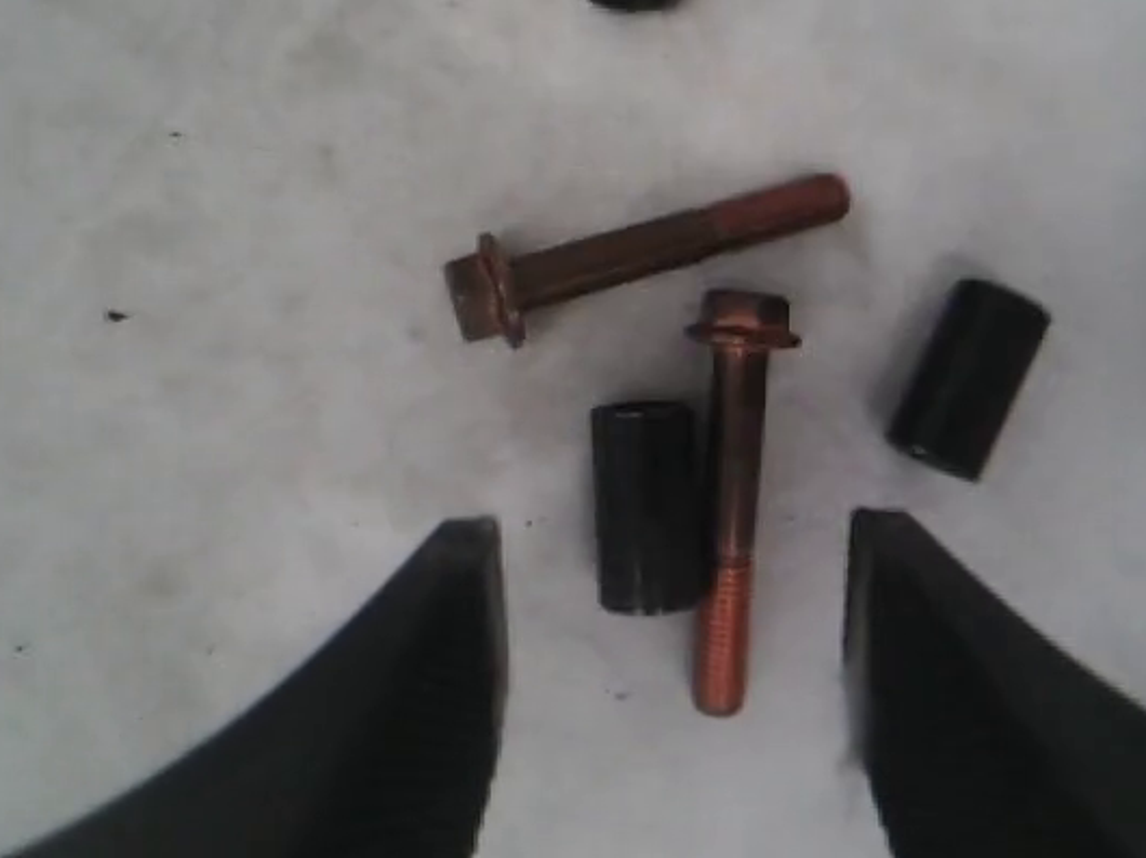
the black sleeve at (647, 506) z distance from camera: 18.9cm
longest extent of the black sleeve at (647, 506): 3.7cm
